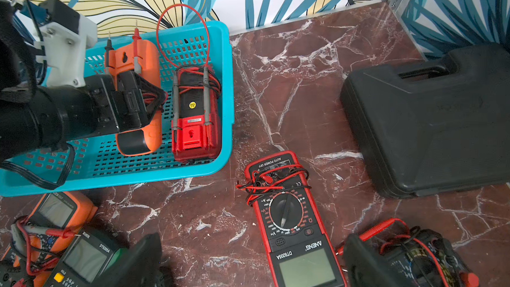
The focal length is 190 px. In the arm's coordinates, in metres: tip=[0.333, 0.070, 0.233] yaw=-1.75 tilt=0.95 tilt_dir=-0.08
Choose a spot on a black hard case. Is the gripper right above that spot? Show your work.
Black hard case: pixel (439, 121)
Where the gripper would land: (268, 243)
Error right in the image ≈ 0.238 m
Error up in the image ≈ 0.138 m
Image right, in the arm's axes = (cos(yaw), sin(yaw)) = (cos(-1.75), sin(-1.75)) = (-0.178, -0.984)
Image up, in the arm's axes = (-sin(yaw), cos(yaw)) = (0.984, -0.178)
Move = error right × image right + error up × image up = 0.238 × (-0.178, -0.984) + 0.138 × (0.984, -0.178) = (0.093, -0.259) m
Goal = tip + move = (0.333, 0.070) + (0.093, -0.259) = (0.426, -0.189) m
Length of the move = √(0.093² + (-0.259)²) = 0.275 m
Lined up (within 0.02 m)? 0.275 ≥ 0.02, so no
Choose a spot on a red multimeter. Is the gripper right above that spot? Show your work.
Red multimeter: pixel (195, 132)
Where the gripper would land: (268, 243)
Error right in the image ≈ -0.115 m
Error up in the image ≈ 0.151 m
Image right, in the arm's axes = (cos(yaw), sin(yaw)) = (cos(-1.75), sin(-1.75)) = (-0.178, -0.984)
Image up, in the arm's axes = (-sin(yaw), cos(yaw)) = (0.984, -0.178)
Move = error right × image right + error up × image up = -0.115 × (-0.178, -0.984) + 0.151 × (0.984, -0.178) = (0.169, 0.086) m
Goal = tip + move = (0.333, 0.070) + (0.169, 0.086) = (0.502, 0.156) m
Length of the move = √(0.169² + 0.086²) = 0.190 m
Lined up (within 0.02 m)? 0.190 ≥ 0.02, so no
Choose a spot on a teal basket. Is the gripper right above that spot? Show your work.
Teal basket: pixel (228, 86)
Where the gripper would land: (268, 243)
Error right in the image ≈ -0.047 m
Error up in the image ≈ 0.191 m
Image right, in the arm's axes = (cos(yaw), sin(yaw)) = (cos(-1.75), sin(-1.75)) = (-0.178, -0.984)
Image up, in the arm's axes = (-sin(yaw), cos(yaw)) = (0.984, -0.178)
Move = error right × image right + error up × image up = -0.047 × (-0.178, -0.984) + 0.191 × (0.984, -0.178) = (0.196, 0.012) m
Goal = tip + move = (0.333, 0.070) + (0.196, 0.012) = (0.529, 0.082) m
Length of the move = √(0.196² + 0.012²) = 0.196 m
Lined up (within 0.02 m)? 0.196 ≥ 0.02, so no
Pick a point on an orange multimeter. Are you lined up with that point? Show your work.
Orange multimeter: pixel (50, 220)
Where the gripper would land: (268, 243)
Error right in the image ≈ -0.353 m
Error up in the image ≈ 0.026 m
Image right, in the arm's axes = (cos(yaw), sin(yaw)) = (cos(-1.75), sin(-1.75)) = (-0.178, -0.984)
Image up, in the arm's axes = (-sin(yaw), cos(yaw)) = (0.984, -0.178)
Move = error right × image right + error up × image up = -0.353 × (-0.178, -0.984) + 0.026 × (0.984, -0.178) = (0.088, 0.343) m
Goal = tip + move = (0.333, 0.070) + (0.088, 0.343) = (0.421, 0.413) m
Length of the move = √(0.088² + 0.343²) = 0.354 m
Lined up (within 0.02 m)? 0.354 ≥ 0.02, so no
